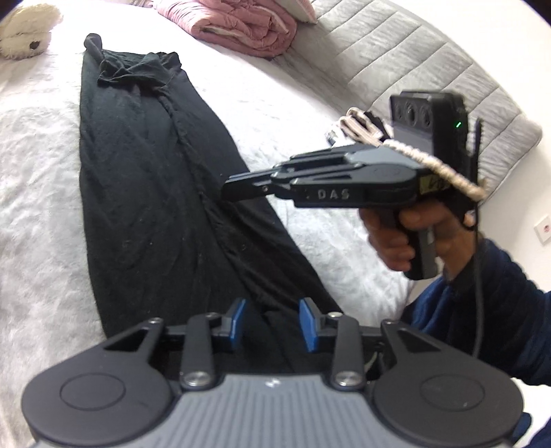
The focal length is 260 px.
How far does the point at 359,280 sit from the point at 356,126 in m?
0.380

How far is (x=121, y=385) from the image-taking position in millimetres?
49

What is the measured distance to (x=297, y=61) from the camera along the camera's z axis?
0.968 m

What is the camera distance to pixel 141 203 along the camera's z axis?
177mm

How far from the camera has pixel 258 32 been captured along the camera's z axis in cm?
83.8

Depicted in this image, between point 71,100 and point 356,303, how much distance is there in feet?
1.337

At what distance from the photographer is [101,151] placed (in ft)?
0.599

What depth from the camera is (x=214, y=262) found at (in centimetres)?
18.5

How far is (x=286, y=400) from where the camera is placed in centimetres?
5.0

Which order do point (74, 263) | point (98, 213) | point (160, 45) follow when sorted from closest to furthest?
point (74, 263) → point (98, 213) → point (160, 45)

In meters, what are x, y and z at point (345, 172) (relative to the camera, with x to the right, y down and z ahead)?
(0.050, -0.047, 0.164)

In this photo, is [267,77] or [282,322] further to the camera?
[267,77]

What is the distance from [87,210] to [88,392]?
0.146 meters

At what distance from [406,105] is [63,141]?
0.303 m

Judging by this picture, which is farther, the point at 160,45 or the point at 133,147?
the point at 160,45

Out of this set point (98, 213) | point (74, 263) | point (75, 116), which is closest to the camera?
point (74, 263)

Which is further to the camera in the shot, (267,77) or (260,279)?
(267,77)

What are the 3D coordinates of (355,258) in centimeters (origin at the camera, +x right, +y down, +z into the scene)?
(10.7, 2.0, 32.0)

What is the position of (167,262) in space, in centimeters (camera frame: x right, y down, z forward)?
(-6.9, 1.3, 16.2)

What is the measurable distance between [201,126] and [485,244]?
375 millimetres

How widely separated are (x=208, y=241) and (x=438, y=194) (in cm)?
18.7

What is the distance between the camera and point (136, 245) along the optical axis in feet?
0.508

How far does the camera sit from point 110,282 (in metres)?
0.131
